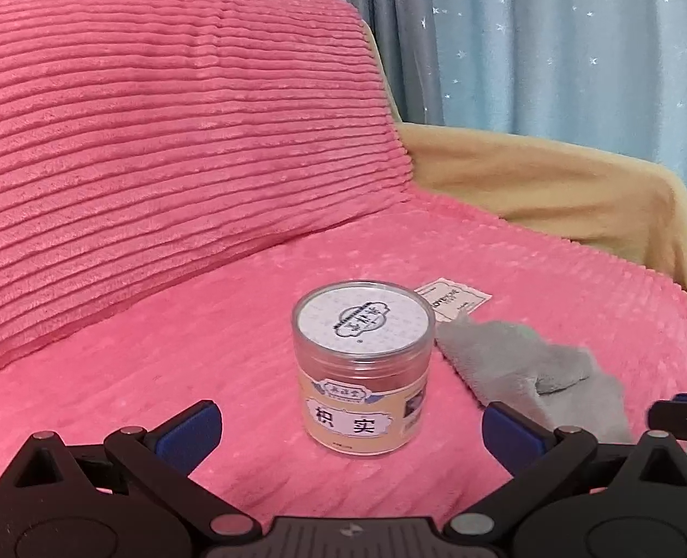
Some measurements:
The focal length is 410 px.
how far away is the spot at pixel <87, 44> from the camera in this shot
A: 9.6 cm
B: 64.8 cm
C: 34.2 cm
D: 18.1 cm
C
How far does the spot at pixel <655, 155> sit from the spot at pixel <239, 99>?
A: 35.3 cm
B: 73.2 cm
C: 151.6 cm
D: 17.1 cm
B
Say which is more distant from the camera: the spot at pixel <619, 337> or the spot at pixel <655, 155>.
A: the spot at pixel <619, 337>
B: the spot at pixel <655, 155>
B
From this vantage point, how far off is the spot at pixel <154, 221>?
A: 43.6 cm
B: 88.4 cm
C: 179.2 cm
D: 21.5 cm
A
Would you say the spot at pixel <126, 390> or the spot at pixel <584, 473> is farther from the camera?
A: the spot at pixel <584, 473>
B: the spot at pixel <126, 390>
B
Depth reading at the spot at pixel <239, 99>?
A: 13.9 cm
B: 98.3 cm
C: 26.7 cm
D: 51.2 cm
D
